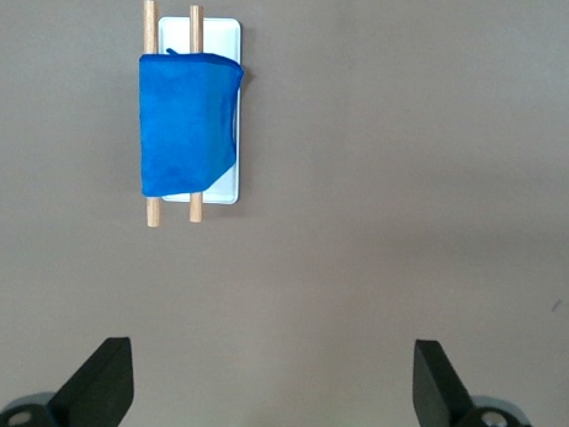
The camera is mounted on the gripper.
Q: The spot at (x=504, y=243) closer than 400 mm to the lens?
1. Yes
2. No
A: 2
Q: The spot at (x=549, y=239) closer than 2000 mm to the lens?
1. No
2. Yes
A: 2
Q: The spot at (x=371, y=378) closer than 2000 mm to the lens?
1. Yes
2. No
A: 1
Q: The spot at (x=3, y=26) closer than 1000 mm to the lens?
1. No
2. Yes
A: 2
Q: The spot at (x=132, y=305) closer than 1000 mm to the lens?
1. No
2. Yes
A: 2
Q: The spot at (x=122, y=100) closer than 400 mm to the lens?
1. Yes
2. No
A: 2
